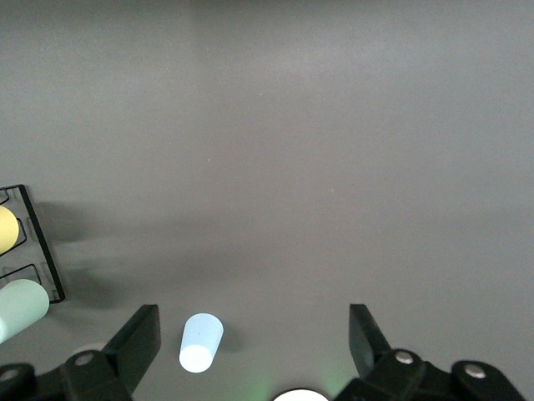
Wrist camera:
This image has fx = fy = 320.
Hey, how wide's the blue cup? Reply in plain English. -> The blue cup: about 0.068 meters.
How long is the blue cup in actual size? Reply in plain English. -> 0.106 meters, roughly.
